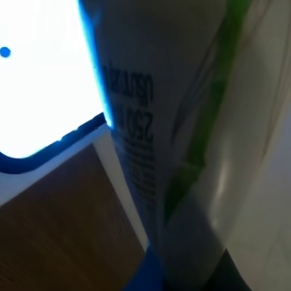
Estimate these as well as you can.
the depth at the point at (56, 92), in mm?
129 mm.
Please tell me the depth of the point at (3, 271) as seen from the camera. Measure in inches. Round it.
I'd estimate 8 in.
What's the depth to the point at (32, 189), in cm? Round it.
22 cm or so.
